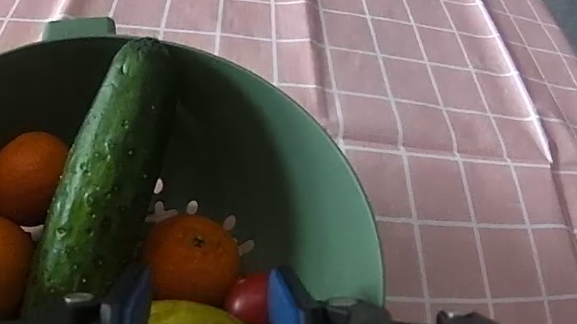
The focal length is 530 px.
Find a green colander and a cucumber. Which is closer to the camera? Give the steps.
Green colander: at (245, 154), depth ≈ 22.9 cm
Cucumber: at (100, 205), depth ≈ 19.1 cm
Comparison: 19.1 < 22.9
Closer: cucumber
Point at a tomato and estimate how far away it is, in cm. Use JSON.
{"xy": [245, 301], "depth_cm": 20.3}
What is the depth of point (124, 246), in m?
0.20
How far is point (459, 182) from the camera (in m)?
0.29
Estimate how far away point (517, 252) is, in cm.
26.0
